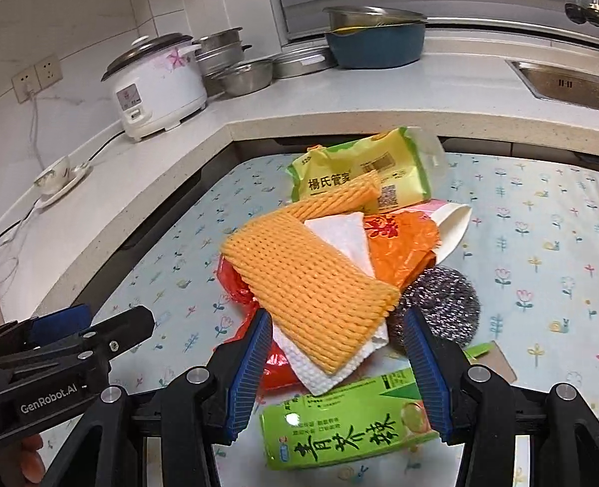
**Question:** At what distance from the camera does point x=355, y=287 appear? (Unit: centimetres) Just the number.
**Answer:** 19.0

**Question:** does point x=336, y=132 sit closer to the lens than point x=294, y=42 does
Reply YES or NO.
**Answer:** YES

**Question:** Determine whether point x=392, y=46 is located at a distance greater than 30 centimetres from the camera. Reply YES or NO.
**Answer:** YES

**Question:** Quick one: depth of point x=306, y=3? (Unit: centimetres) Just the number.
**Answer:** 84.0

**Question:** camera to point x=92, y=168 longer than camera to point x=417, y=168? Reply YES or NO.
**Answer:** YES

